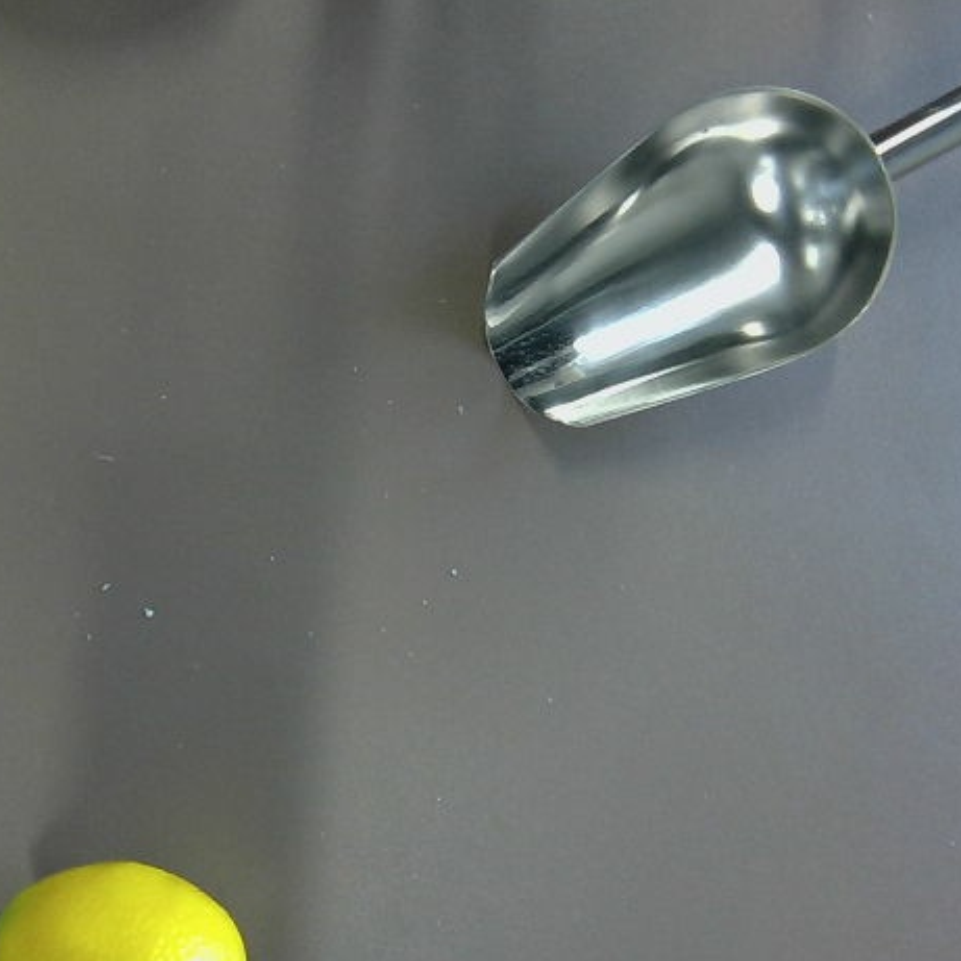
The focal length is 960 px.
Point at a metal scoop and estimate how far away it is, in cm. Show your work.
Location: (699, 259)
Edges: (751, 90), (860, 308)
Apparent size = √((860 - 751)² + (308 - 90)²) = 244 px
True size ≈ 8.7 cm
Depth = focal length · true size / apparent size = 960 · 8.7 / 244 = 34.2 cm
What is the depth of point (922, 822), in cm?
37.3
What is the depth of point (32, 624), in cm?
37.3
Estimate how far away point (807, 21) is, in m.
0.38
